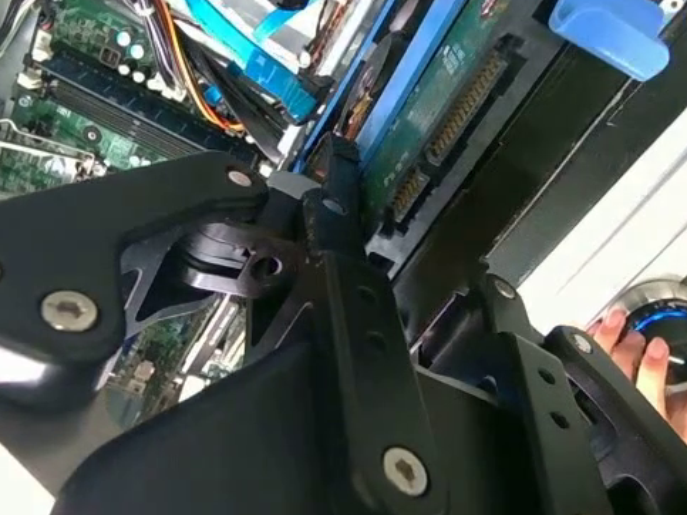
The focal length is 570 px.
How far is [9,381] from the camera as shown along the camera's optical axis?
0.062 meters

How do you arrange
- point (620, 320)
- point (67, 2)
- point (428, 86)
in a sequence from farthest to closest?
point (620, 320)
point (67, 2)
point (428, 86)

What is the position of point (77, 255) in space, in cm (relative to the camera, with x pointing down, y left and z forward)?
(0.0, 3.5, 7.4)

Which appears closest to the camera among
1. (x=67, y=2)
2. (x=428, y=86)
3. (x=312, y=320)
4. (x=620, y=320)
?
(x=312, y=320)

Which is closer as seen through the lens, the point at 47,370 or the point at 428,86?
the point at 47,370

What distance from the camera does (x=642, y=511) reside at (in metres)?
0.094

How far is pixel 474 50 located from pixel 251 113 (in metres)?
0.189

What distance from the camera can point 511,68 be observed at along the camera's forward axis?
111mm

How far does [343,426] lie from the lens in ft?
0.218

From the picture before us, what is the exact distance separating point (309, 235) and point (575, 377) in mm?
59

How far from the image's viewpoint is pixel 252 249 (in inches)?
4.18

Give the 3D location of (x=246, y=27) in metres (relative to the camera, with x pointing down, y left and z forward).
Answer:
(-0.136, 0.057, 0.327)

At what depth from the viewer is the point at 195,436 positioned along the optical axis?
0.064m

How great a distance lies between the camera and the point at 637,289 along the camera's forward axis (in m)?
0.428

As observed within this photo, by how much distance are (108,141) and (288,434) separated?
33.7 cm

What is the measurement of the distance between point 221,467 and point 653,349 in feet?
1.330

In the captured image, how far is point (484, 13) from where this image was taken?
0.113 m

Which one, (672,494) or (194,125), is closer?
(672,494)

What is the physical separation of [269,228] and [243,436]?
0.169ft

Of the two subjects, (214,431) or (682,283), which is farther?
(682,283)

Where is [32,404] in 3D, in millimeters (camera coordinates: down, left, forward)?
(16, 35, 64)

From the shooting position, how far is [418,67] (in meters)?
0.131
